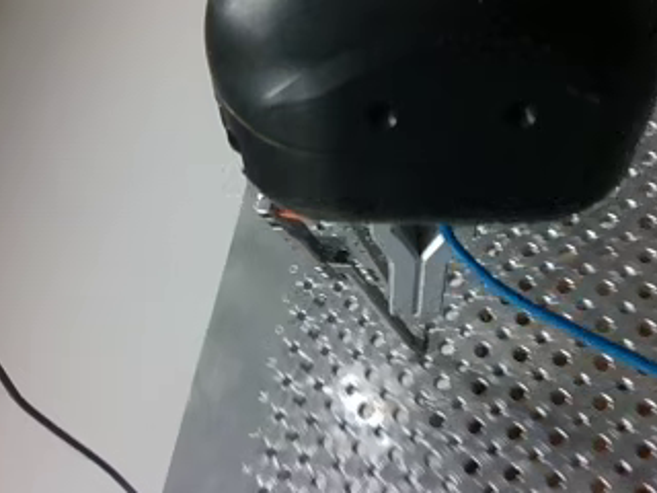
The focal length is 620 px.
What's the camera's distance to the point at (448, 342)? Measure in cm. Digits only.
34.0
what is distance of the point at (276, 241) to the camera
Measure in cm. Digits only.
40.6
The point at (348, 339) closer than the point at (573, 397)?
No
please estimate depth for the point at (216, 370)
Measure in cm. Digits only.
38.0
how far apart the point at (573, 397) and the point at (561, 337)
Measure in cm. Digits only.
3.1
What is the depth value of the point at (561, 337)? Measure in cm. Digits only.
31.8
